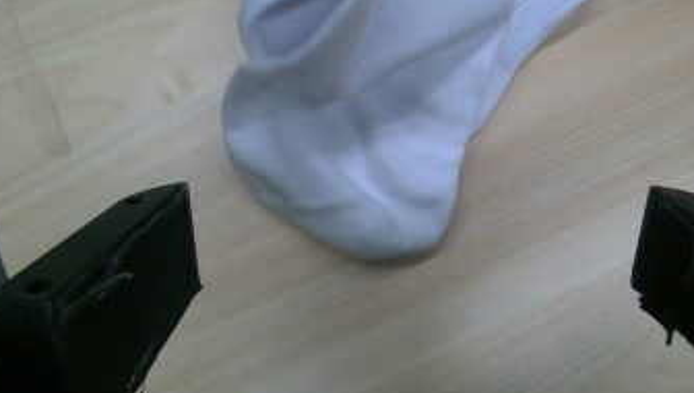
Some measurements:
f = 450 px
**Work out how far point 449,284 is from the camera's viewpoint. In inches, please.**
6.2 in.

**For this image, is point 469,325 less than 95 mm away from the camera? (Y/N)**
N.

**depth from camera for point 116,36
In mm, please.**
172 mm.

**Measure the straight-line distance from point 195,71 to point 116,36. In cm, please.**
3.4 cm.

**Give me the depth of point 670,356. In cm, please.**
15.1 cm.

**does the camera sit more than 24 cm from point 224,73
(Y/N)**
N.

